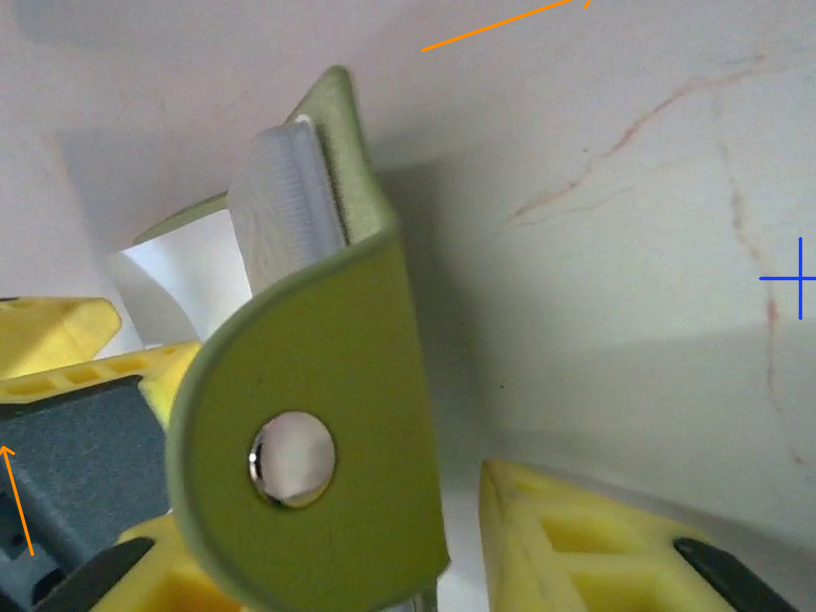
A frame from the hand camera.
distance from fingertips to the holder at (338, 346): 4.2 centimetres.
